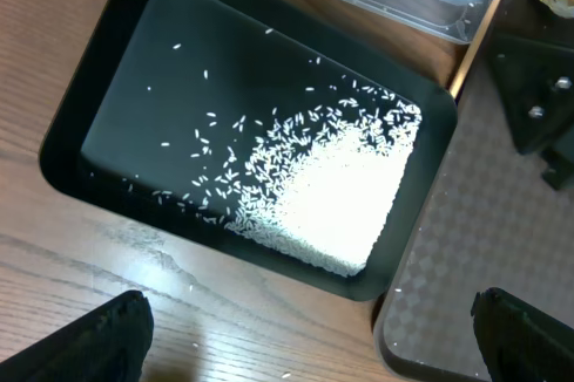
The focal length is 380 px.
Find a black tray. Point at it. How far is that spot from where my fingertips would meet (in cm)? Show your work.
Where the fingertips would meet: pixel (306, 310), depth ~ 9.5 cm
Black tray: pixel (85, 161), depth ~ 29.1 cm
Forward = object depth - fingertip depth = 29.1 - 9.5 = 19.6 cm
Right of the fingertips ~ -17.2 cm
Down from the fingertips ~ -4.5 cm
Distance = sqrt(forward**2 + right**2 + down**2) = sqrt(19.6**2 + (-17.2)**2 + (-4.5)**2) = 26.5 cm
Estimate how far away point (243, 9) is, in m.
0.307
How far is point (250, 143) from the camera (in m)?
0.316
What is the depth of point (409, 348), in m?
0.361
